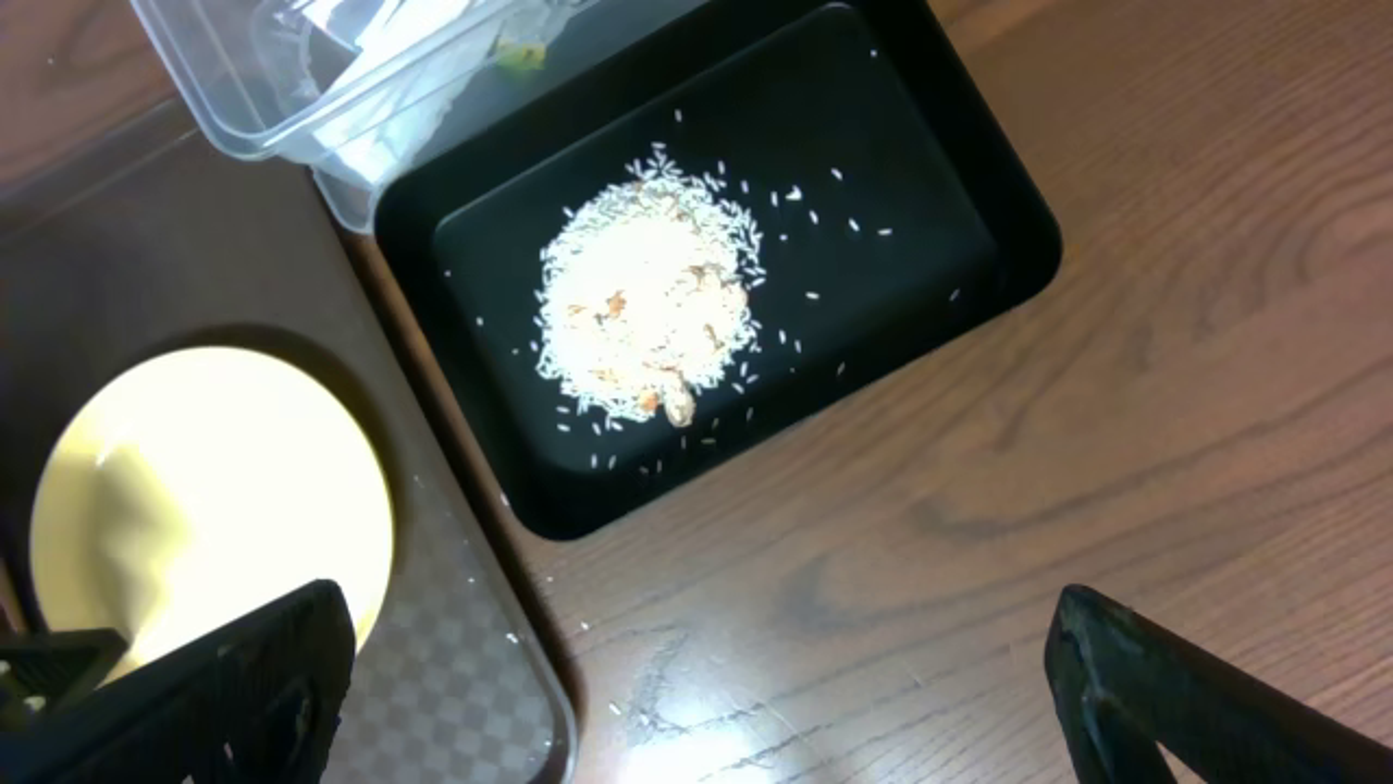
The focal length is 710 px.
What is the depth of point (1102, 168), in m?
0.340
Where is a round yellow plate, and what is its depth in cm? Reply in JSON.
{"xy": [210, 504], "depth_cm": 36.2}
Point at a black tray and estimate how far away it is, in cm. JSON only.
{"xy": [815, 88], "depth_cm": 35.1}
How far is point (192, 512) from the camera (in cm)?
36.2
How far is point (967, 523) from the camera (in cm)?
33.8
